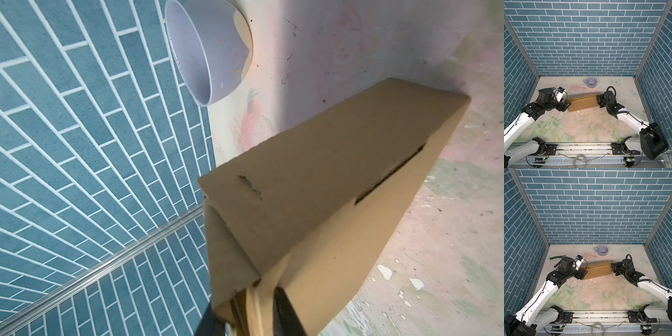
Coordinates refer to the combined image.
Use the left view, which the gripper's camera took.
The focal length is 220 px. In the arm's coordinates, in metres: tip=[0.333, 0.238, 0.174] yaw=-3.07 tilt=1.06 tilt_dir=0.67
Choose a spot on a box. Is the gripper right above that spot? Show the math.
Box: pixel (335, 179)
Going straight down, the gripper lands at: (444, 138)
Offset right in the picture ≈ -0.011 m
Offset up in the picture ≈ 0.026 m (measured in the arm's xy plane; from this camera angle, the point appears below the landing spot)
Picture right, in the arm's axes = (cos(yaw), sin(yaw)) = (cos(-3.07), sin(-3.07)) = (-0.997, -0.072)
Picture up, in the arm's axes = (-sin(yaw), cos(yaw)) = (0.072, -0.997)
Move = offset right × picture right + offset up × picture up = -0.011 × (-0.997, -0.072) + 0.026 × (0.072, -0.997) = (0.013, -0.025) m
Target = tip + move = (0.333, 0.238) + (0.013, -0.025) = (0.346, 0.213) m
Distance to move = √(0.013² + (-0.025)²) = 0.028 m
Lined up (within 0.02 m)? 0.028 ≥ 0.02, so no
